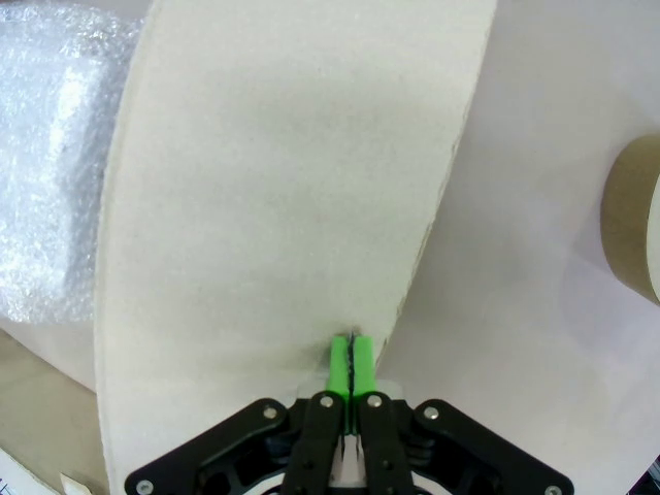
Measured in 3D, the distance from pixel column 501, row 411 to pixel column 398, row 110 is 21.7 cm.
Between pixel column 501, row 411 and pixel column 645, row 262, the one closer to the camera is pixel column 645, row 262.
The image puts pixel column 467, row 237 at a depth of 20.1 cm.
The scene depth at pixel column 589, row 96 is 17.0 cm.
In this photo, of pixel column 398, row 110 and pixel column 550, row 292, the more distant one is pixel column 550, row 292.
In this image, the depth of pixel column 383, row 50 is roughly 11.2 cm.
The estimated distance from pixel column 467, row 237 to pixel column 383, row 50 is 12.3 cm.
